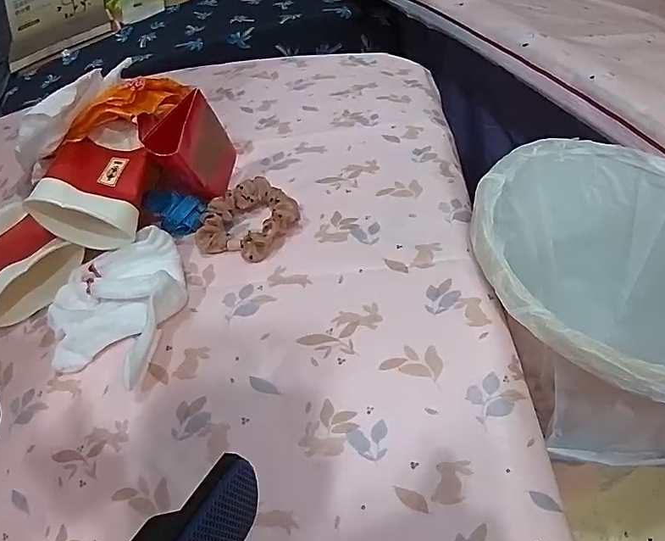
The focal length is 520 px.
> How far does the camera sit from the bin seen at (640, 284)?
45 centimetres.
> What distance is the point at (90, 344) from the camera at?
31 centimetres.
> Which is the more distant of the point at (361, 209) and the point at (224, 537)?
The point at (361, 209).
> In this image, is the point at (511, 204) over 20 centimetres away from the camera?
Yep.
> Pick the nearer of the point at (185, 142) and the point at (575, 59).
The point at (185, 142).
> Tell me the distance from the camera to the point at (265, 280).
35 centimetres.
